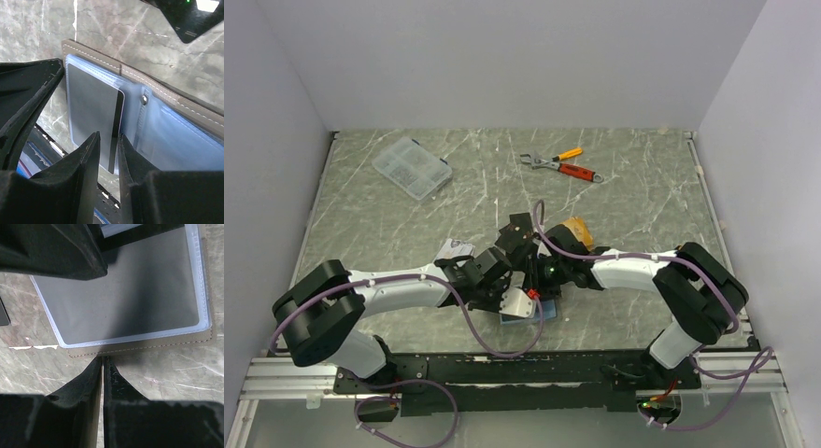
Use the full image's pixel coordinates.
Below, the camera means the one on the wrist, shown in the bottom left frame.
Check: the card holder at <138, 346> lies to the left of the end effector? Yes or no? No
